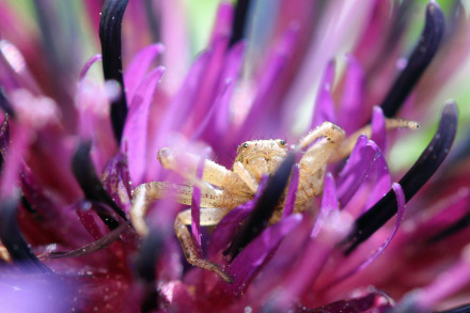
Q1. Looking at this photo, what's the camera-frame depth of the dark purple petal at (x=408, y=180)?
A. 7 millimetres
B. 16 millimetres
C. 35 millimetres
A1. C

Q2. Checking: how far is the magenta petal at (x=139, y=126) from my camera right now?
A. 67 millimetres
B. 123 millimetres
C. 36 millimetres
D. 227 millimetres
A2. C

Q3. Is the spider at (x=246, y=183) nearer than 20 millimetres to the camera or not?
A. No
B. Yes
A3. A

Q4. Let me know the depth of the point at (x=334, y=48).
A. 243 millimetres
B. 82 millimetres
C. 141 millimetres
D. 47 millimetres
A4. D

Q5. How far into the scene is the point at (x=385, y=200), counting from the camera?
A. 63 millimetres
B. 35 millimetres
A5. B

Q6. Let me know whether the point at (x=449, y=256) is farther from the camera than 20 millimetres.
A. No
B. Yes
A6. B

